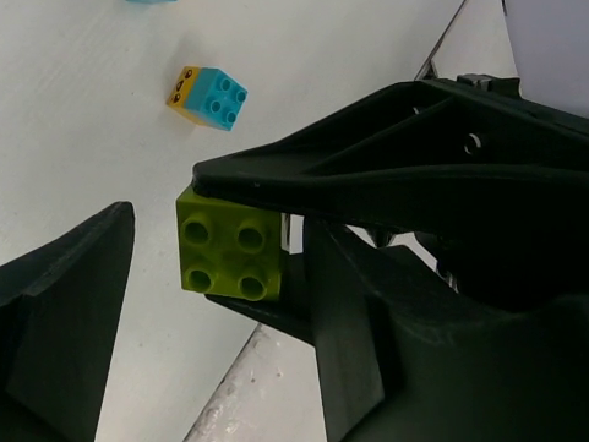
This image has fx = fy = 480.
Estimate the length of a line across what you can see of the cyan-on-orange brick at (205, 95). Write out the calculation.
Real size ~ 4.9 cm
Endpoints: (178, 81), (239, 112)
Size in pixels = sqrt((239 - 178)**2 + (112 - 81)**2) = 68 px
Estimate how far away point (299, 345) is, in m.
0.49
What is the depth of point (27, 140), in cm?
27.8
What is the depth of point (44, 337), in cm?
8.1
